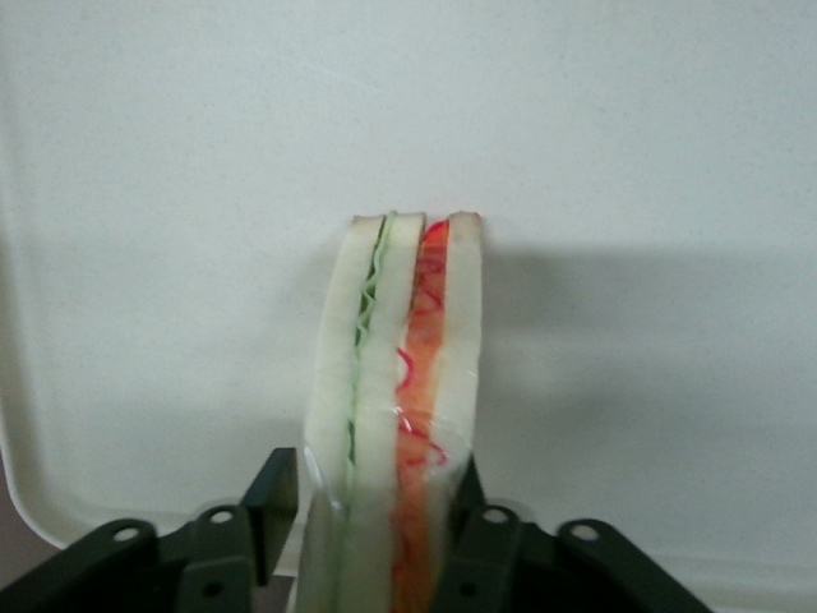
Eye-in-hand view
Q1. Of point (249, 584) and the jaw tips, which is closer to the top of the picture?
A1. The jaw tips are nearer the top of the picture than point (249, 584).

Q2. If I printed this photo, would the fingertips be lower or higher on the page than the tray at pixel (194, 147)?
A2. In the photo, the fingertips appear lower than the tray at pixel (194, 147).

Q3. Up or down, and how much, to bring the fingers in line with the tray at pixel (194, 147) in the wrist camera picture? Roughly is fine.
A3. That's 11cm up, gripper frame.

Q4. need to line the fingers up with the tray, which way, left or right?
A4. Left for the tray.

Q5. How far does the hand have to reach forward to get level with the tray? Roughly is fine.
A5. About 3cm.

